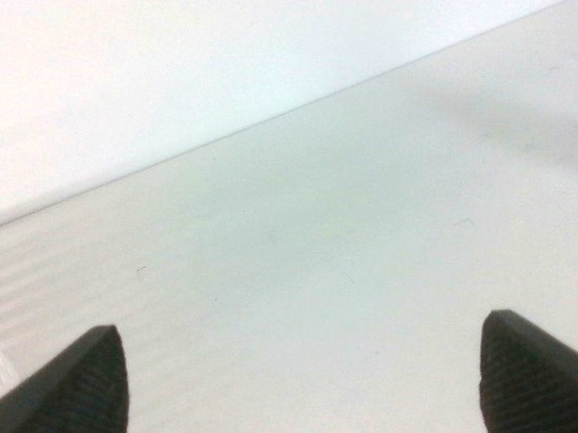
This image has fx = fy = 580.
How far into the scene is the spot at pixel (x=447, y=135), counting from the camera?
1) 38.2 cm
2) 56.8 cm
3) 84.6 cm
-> 2
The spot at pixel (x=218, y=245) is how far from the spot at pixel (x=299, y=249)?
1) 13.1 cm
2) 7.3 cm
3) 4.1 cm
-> 2
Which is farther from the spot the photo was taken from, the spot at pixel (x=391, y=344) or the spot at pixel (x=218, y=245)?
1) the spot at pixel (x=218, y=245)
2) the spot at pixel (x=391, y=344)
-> 1
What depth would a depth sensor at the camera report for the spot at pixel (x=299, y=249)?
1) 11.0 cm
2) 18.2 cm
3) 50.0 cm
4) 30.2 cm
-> 3
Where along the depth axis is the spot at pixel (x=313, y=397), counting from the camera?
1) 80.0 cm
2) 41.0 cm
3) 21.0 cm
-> 2
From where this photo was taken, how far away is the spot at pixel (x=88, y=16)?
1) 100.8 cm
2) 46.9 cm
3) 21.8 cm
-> 2
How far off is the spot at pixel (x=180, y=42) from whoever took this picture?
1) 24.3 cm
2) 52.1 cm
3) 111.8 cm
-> 2
